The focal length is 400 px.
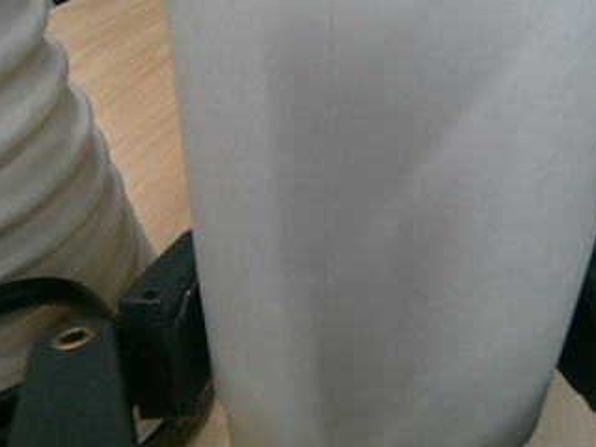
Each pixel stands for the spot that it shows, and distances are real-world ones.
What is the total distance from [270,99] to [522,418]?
7.0cm

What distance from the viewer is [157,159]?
30.7cm

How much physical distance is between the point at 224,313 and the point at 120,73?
0.390 metres

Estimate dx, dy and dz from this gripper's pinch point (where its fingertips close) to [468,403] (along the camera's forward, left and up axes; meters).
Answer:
(-0.049, -0.008, -0.022)

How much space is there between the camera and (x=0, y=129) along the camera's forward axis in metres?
0.080

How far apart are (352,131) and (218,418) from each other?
180mm

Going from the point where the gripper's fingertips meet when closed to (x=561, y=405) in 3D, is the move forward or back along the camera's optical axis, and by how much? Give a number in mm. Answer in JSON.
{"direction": "forward", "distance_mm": 69}

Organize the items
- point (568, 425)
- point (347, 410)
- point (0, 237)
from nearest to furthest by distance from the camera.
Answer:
point (347, 410) < point (0, 237) < point (568, 425)

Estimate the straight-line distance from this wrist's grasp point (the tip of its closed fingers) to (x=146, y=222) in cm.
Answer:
19.4

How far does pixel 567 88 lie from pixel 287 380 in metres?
0.056

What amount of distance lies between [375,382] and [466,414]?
17 millimetres

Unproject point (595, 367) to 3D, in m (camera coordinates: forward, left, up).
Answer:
(0.070, -0.055, -0.027)

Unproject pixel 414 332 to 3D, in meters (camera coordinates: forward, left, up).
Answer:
(0.056, -0.017, -0.015)

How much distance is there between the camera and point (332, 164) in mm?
48

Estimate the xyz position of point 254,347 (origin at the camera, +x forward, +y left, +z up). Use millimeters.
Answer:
(66, 7, -20)

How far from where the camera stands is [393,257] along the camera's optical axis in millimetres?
52

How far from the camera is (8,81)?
80 millimetres

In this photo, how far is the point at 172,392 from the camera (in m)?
0.074

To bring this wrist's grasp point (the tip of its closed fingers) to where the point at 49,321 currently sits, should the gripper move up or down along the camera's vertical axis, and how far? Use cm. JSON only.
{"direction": "down", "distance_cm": 1.8}

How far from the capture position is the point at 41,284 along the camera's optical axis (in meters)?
0.094

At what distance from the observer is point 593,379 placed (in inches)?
2.80

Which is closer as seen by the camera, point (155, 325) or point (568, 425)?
point (155, 325)

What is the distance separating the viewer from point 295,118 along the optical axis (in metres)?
0.047

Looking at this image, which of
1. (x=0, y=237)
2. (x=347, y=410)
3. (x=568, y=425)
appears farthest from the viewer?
(x=568, y=425)

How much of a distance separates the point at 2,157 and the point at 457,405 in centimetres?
9.4

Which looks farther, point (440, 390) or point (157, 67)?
point (157, 67)
